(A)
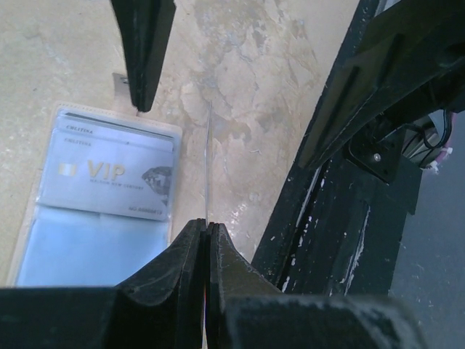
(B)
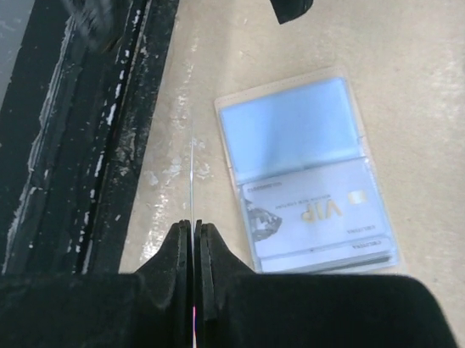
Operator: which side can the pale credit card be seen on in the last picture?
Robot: right
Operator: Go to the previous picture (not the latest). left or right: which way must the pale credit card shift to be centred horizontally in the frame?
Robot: right
